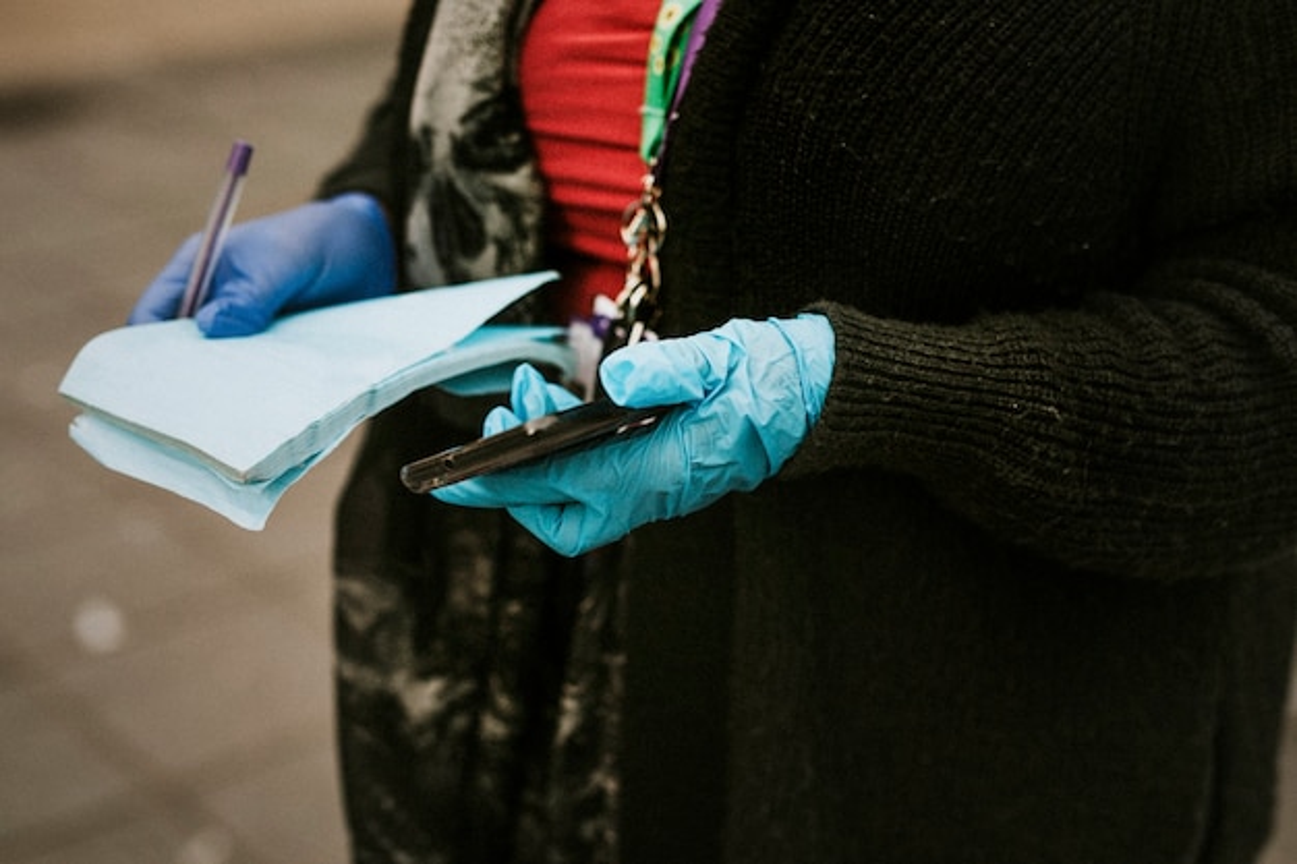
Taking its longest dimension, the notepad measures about 22.2 centimetres.
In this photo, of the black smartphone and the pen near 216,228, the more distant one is the pen.
